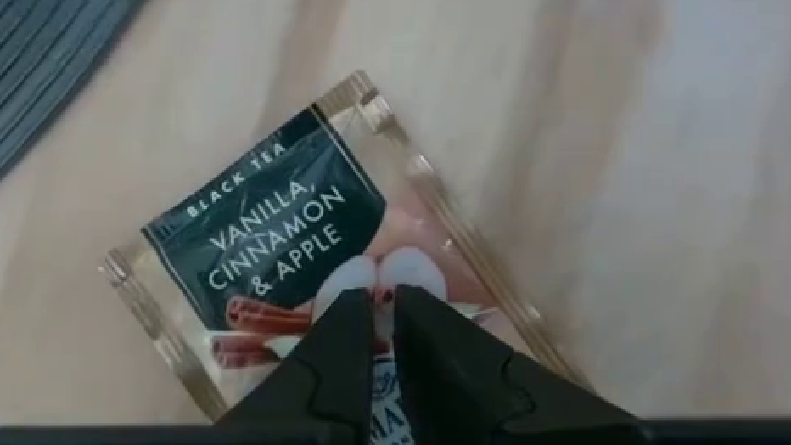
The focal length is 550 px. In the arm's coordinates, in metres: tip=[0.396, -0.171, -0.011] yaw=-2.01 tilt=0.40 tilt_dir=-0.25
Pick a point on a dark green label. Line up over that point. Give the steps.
Dark green label: at (282, 218)
Going straight down, the gripper lands at: (378, 300)
Offset right in the image ~ -0.018 m
Offset up in the image ~ 0.016 m
Image right, in the arm's axes = (cos(yaw), sin(yaw)) = (cos(-2.01), sin(-2.01)) = (-0.425, -0.905)
Image up, in the arm's axes = (-sin(yaw), cos(yaw)) = (0.905, -0.425)
Move = offset right * image right + offset up * image up = -0.018 * (-0.425, -0.905) + 0.016 * (0.905, -0.425) = (0.022, 0.009) m
New position = tip + move = (0.396, -0.171) + (0.022, 0.009) = (0.418, -0.162) m
Distance to move = sqrt(0.022**2 + 0.009**2) = 0.024 m
Already lined up (within 0.02 m)? 0.024 >= 0.02, so no
